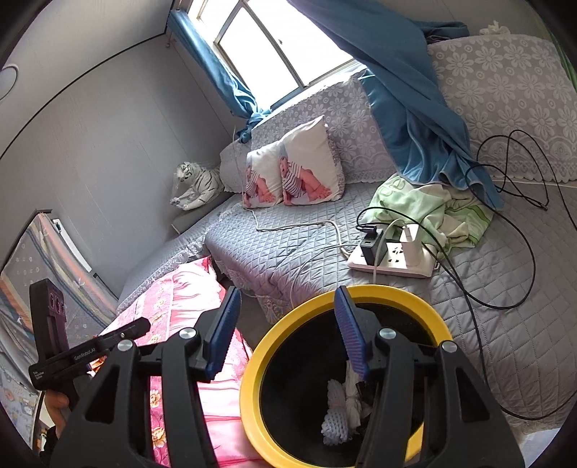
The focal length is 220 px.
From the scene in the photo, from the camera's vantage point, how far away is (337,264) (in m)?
0.536

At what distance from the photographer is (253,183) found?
4.335ft

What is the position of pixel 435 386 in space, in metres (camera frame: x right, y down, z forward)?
(0.055, 0.057, 0.054)

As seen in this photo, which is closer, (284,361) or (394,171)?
(284,361)

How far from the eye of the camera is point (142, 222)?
2062 mm

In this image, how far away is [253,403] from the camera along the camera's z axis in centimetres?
22.5

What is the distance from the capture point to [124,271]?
1.977 meters

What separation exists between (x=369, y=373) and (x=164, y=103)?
2.909 metres

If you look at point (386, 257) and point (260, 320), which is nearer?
point (386, 257)

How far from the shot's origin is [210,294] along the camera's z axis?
2.038ft

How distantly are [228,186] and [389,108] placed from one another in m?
1.933

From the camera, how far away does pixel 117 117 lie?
1.691 meters

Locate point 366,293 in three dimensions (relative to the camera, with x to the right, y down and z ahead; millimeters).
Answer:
(109, 84, 291)

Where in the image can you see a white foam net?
[335, 414]

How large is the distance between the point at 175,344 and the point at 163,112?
2.803 m

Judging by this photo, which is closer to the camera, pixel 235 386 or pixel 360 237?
pixel 235 386

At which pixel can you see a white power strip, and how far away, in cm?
(393, 261), 41.2 cm

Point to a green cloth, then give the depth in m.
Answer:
[433, 209], 0.414 m

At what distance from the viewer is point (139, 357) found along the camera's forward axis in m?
0.063

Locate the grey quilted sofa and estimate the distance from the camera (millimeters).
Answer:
(289,245), 750 millimeters

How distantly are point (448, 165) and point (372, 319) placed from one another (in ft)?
1.777
